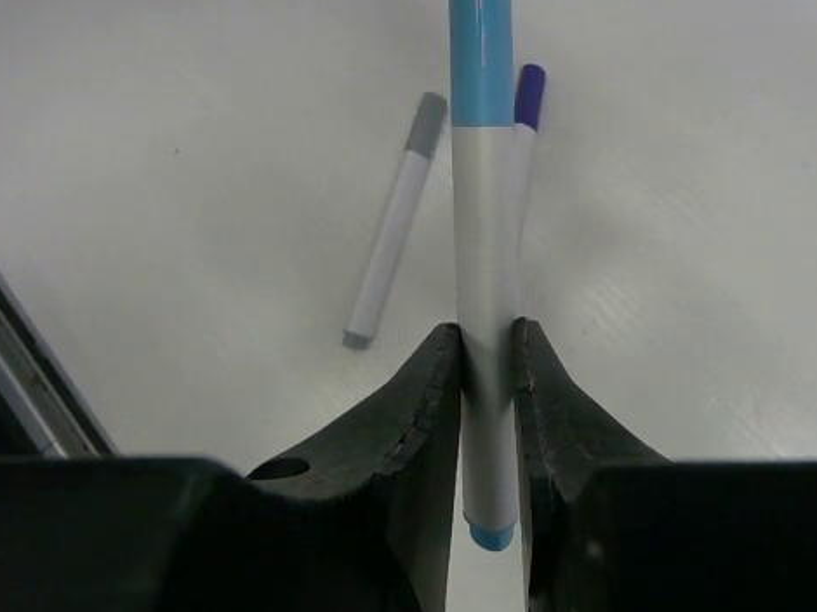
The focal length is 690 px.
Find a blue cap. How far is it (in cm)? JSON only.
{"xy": [480, 14], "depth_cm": 12.7}
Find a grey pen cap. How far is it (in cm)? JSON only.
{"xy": [426, 131], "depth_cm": 31.8}
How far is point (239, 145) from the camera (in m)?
0.334
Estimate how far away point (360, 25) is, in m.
0.339
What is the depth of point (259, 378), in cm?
30.9
